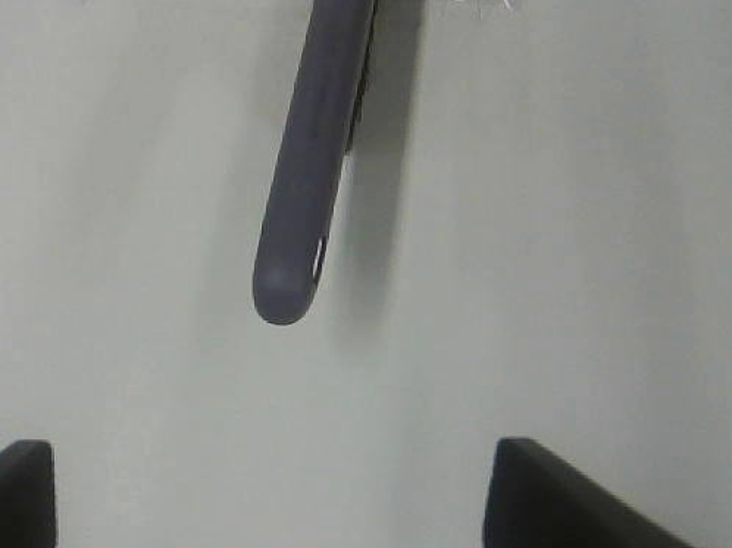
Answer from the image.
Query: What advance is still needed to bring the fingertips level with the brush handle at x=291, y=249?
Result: 18.4 cm.
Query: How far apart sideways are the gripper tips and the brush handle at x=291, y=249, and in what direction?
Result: Right 1.2 cm.
